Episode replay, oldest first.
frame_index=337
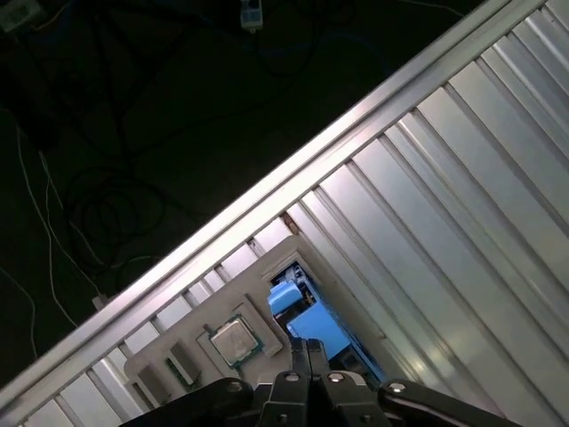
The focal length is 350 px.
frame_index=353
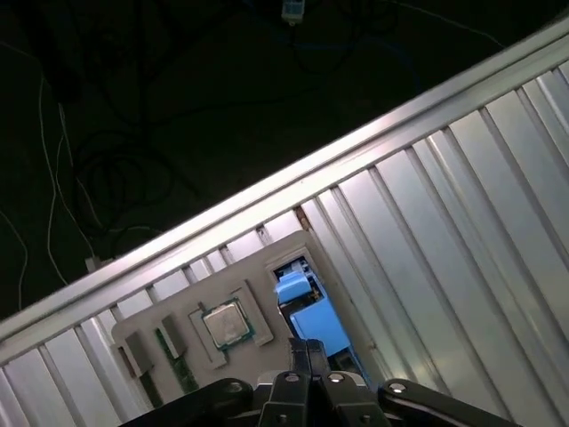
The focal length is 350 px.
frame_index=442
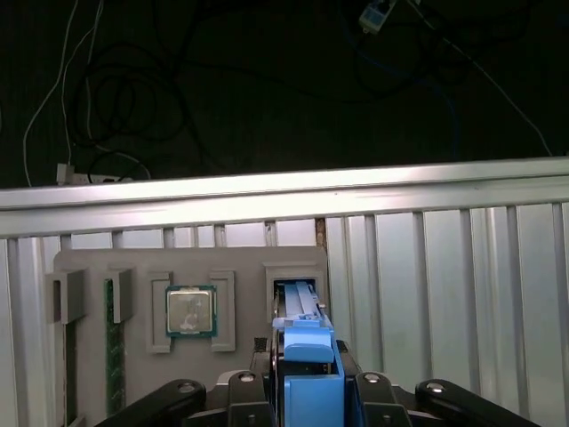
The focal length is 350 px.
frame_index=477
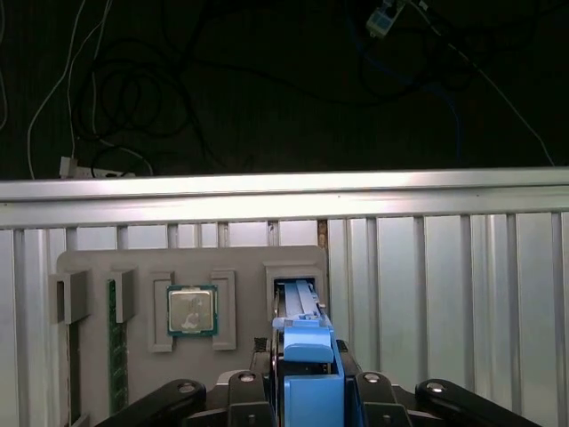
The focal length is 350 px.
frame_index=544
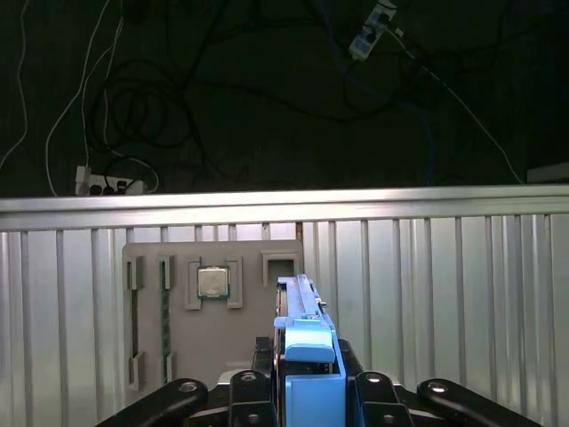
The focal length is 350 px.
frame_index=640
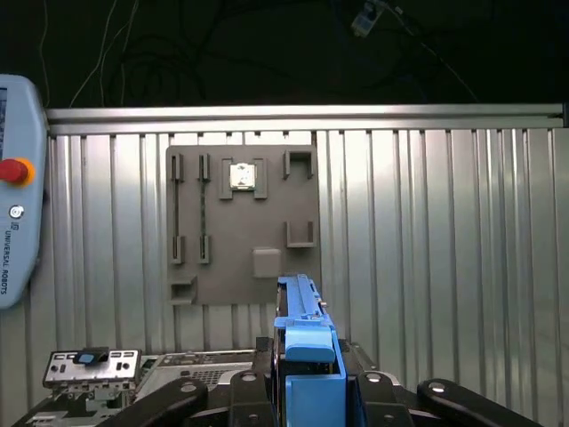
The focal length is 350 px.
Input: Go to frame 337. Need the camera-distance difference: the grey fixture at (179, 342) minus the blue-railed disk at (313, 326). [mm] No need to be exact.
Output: 146 mm
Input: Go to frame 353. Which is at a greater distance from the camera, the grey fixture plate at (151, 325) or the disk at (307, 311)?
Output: The grey fixture plate
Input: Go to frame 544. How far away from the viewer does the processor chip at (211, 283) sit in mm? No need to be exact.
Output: 396 mm
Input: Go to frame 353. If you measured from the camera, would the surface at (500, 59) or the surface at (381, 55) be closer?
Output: The surface at (500, 59)
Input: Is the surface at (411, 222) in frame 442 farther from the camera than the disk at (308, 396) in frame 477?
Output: Yes
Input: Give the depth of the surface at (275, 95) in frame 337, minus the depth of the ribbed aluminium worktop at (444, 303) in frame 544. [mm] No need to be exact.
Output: 742 mm
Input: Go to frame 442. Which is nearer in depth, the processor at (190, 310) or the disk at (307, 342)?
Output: The disk
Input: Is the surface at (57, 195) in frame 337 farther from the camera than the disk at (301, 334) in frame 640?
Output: Yes
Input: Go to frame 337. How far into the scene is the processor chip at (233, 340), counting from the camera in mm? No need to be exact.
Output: 310 mm
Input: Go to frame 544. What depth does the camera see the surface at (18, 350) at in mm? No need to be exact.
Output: 401 mm
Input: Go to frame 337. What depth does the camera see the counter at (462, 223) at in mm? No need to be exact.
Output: 330 mm
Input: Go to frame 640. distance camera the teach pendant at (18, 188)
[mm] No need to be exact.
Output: 437 mm
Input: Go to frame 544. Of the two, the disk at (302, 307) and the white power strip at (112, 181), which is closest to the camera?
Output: The disk
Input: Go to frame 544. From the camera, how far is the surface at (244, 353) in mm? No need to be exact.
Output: 409 mm
